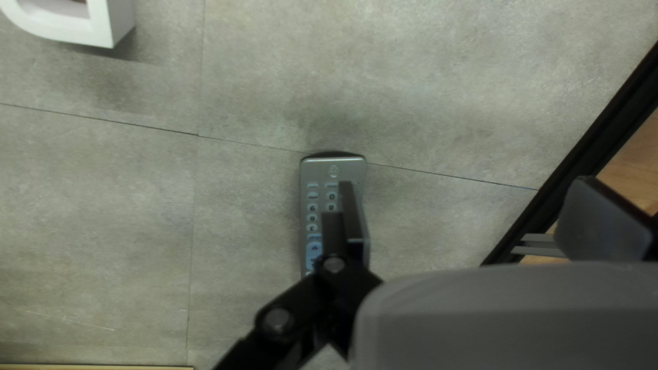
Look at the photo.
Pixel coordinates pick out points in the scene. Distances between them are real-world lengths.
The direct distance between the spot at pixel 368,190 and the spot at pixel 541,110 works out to 5.8 inches.
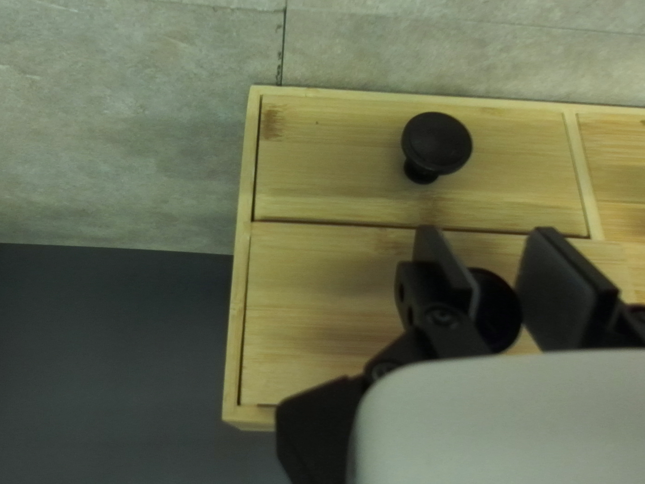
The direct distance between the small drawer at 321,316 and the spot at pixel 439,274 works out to 2.5 inches.
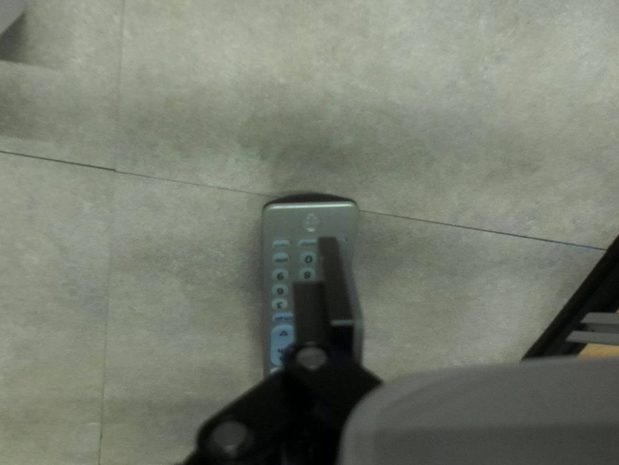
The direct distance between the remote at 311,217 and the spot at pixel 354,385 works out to 6.8 inches.
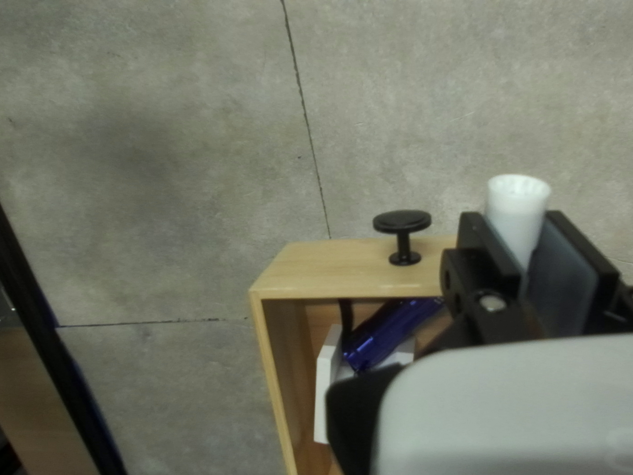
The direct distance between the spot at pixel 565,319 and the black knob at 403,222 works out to 4.5 inches.
